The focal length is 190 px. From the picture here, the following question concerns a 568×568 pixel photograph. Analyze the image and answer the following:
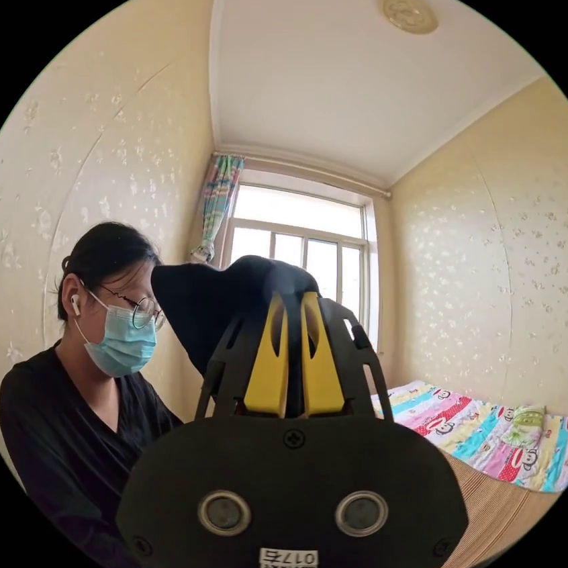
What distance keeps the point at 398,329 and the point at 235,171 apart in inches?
99.85

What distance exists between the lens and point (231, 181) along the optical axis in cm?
173.1

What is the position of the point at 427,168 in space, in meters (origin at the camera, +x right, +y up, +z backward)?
(1.640, 1.385, -1.561)

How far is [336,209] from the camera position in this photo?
2363mm

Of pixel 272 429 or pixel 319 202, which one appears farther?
pixel 319 202

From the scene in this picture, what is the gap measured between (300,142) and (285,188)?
61.0cm

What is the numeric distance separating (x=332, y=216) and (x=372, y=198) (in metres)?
0.607

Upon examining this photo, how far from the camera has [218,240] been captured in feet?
6.000

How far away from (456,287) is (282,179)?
2186 mm

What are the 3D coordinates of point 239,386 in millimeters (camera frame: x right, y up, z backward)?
(-17, -38, -63)

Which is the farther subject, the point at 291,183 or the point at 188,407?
the point at 291,183

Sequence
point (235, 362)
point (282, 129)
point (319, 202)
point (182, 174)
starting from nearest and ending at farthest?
1. point (235, 362)
2. point (182, 174)
3. point (282, 129)
4. point (319, 202)

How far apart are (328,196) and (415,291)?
1607 millimetres

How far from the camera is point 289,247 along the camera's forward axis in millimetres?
2128

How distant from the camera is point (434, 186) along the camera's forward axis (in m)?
1.496

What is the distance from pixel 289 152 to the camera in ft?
6.452

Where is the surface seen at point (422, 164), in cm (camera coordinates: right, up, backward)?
(163.8, 147.9, -162.3)

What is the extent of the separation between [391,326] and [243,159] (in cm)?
255.5

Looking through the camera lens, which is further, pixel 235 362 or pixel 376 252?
pixel 376 252

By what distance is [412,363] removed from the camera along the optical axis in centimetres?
161.4

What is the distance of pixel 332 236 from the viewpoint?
2229 mm

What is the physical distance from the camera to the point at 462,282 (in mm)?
1208

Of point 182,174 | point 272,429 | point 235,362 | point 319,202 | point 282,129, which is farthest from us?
point 319,202
